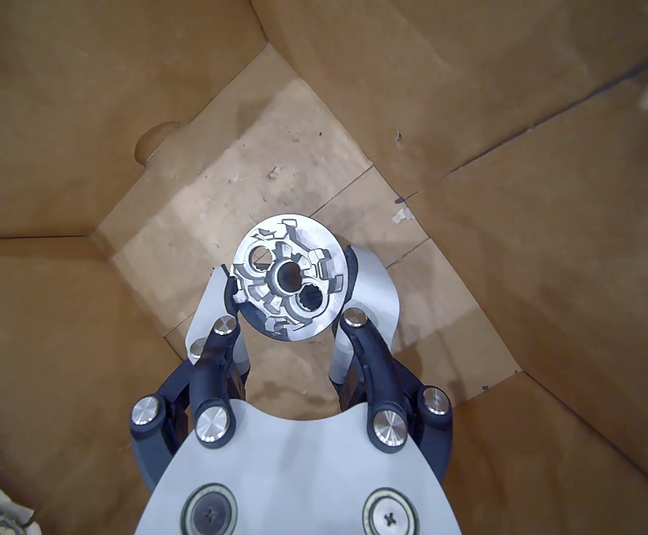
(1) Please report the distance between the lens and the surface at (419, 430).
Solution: The camera is 0.065 m from the surface at (419, 430).
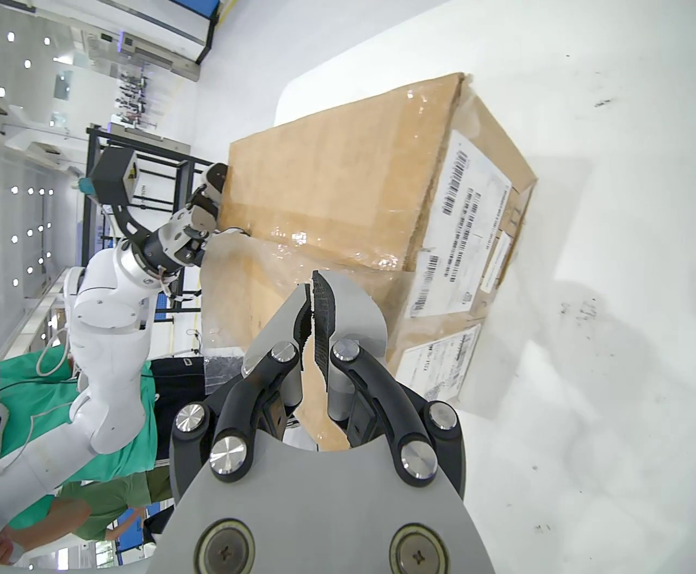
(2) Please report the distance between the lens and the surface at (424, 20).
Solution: The camera is 0.301 m from the surface at (424, 20).
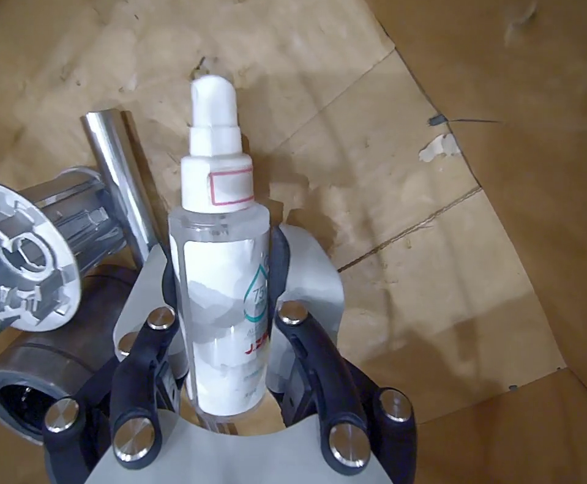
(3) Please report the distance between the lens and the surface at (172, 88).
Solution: The camera is 0.109 m from the surface at (172, 88).
